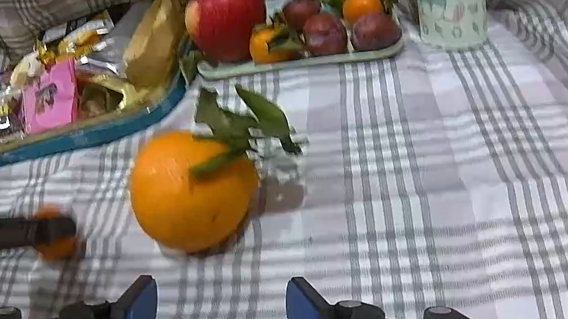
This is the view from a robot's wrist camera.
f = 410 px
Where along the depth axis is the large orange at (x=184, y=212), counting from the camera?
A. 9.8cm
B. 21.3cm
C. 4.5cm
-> B. 21.3cm
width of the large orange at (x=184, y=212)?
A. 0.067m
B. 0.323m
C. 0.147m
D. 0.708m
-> A. 0.067m
